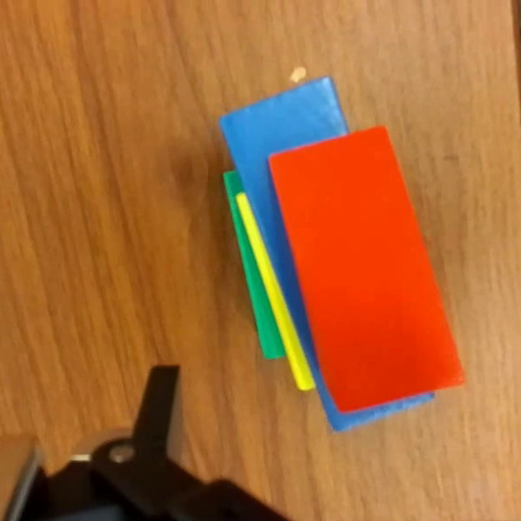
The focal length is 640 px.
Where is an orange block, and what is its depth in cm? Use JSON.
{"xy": [383, 340], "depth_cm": 15.1}
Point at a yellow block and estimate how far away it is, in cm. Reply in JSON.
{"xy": [297, 362], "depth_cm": 19.0}
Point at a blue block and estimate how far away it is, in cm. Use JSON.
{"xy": [294, 118], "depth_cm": 15.9}
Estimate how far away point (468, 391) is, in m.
0.241
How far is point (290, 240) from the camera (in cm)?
15.4
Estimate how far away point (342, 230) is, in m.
0.153
